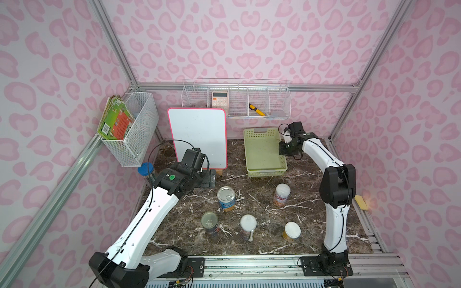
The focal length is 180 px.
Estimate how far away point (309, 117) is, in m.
1.15
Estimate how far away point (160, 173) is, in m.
0.51
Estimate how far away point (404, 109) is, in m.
0.75
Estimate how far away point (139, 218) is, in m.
0.42
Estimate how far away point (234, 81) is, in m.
0.97
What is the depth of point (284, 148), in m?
0.92
